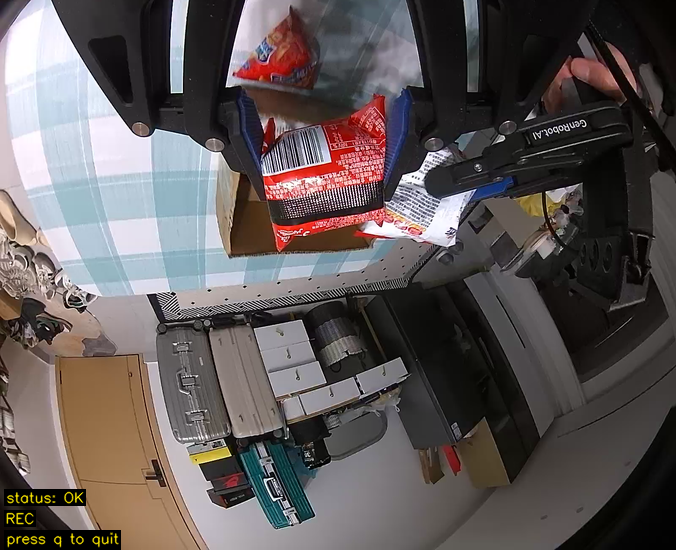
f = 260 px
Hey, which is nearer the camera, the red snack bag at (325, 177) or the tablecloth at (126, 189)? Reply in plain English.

Going with the red snack bag.

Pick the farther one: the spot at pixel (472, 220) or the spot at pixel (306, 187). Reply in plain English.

Farther: the spot at pixel (472, 220)

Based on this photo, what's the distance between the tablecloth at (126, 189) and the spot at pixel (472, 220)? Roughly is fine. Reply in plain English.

Straight line: 2.4 meters.

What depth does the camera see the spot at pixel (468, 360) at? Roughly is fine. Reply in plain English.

About 2.4 meters.

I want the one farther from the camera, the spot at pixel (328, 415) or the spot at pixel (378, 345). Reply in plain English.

I think the spot at pixel (378, 345).

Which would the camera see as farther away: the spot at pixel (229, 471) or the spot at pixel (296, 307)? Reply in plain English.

Looks like the spot at pixel (296, 307).

